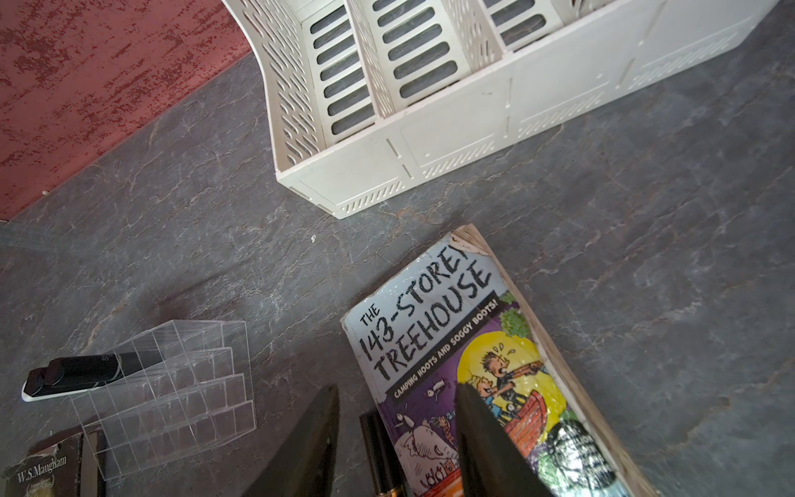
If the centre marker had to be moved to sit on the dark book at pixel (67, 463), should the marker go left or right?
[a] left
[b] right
a
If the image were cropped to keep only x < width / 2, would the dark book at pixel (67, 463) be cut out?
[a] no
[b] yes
a
